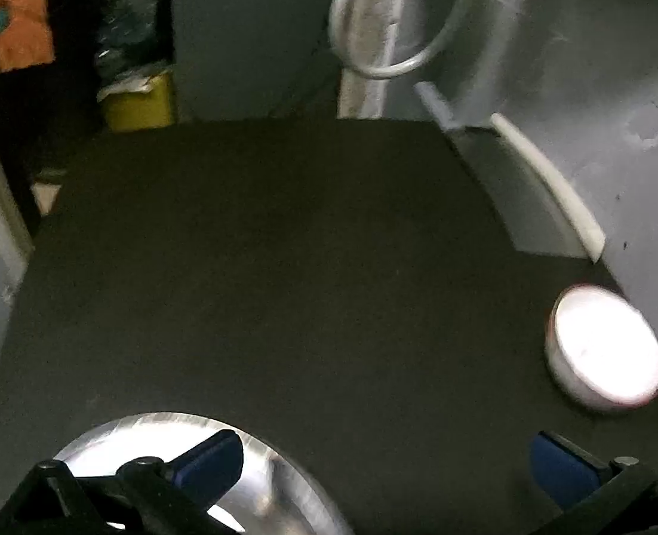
Determine whether the spot at (131, 165) is positioned farther from the camera than the spot at (578, 346). (yes/no) -> Yes.
How far does the camera sit from the spot at (157, 204)? Reply in plain English. -> The spot at (157, 204) is at a depth of 34.7 centimetres.
Compute the depth of the spot at (552, 265) in camera coordinates. Reply in plain English. -> Looking through the camera, the spot at (552, 265) is about 33.3 centimetres away.
depth of the spot at (645, 264)
Reply in plain English. -> The image puts the spot at (645, 264) at a depth of 29.8 centimetres.
How far are the spot at (165, 135) and the spot at (578, 346) from each other? Reply in plain English. -> The real-world distance between the spot at (165, 135) and the spot at (578, 346) is approximately 41.1 centimetres.
Find the distance between the spot at (165, 135) and the camera. Reply in plain English. -> Along the camera's viewing axis, the spot at (165, 135) is 42.0 centimetres out.
Give me the depth of the spot at (277, 349). Reply in plain English. -> The spot at (277, 349) has a depth from the camera of 26.2 centimetres.
